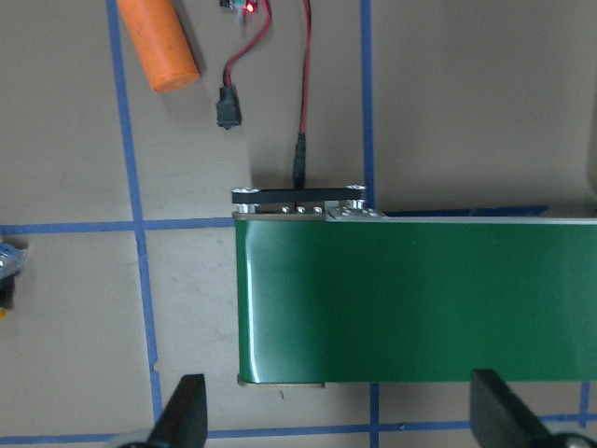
(1) Measured only along the gripper's pointing direction, how far away from the fingertips is the orange cylinder (centimetres)? Digits only.
Solution: 23.6
(2) What two moves in the plane normal to the approach direction would put the TCP in line with the orange cylinder (centimetres)? Digits only. Count right and down as positive.
Solution: -14.2, -20.7
